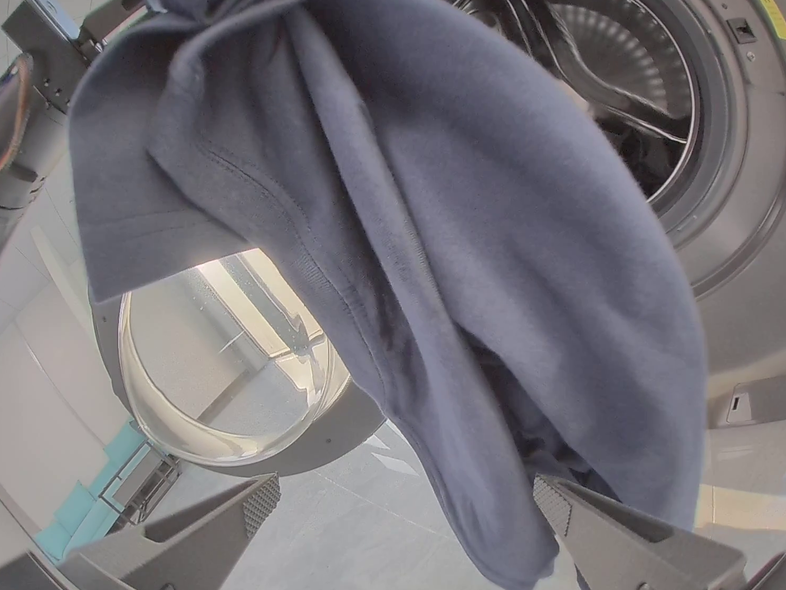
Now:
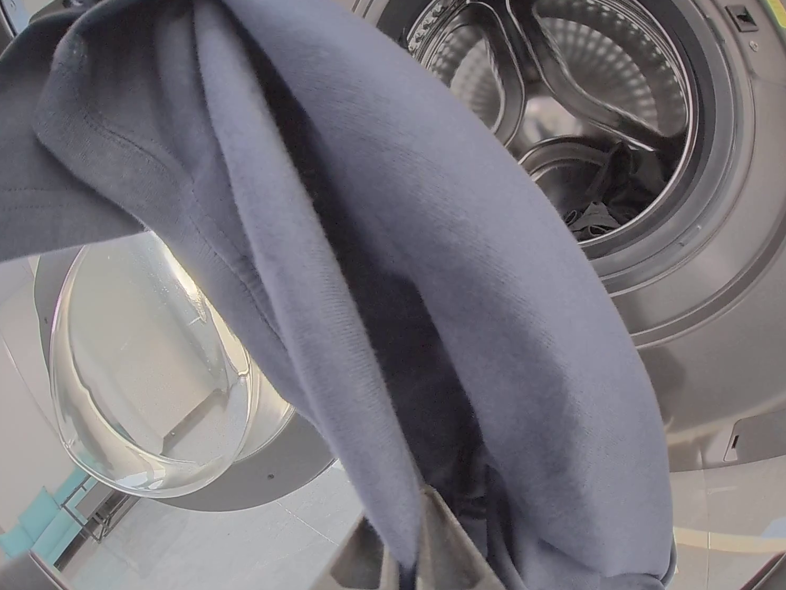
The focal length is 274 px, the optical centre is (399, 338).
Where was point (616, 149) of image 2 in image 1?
[627, 134]
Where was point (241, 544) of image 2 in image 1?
[285, 513]
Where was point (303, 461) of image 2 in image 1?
[356, 425]
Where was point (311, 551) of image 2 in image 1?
[353, 514]
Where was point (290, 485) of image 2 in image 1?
[344, 448]
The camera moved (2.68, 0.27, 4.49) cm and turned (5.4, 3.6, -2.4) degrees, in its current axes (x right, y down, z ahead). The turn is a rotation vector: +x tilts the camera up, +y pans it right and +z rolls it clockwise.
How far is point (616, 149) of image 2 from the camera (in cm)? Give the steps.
Match in image 1: (627, 134)
Lens distortion: too large to triangulate
Depth by eye: about 24.6 cm
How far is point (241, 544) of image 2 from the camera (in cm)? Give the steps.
Match in image 1: (285, 513)
Lens distortion: too large to triangulate
Depth by eye: about 57.9 cm
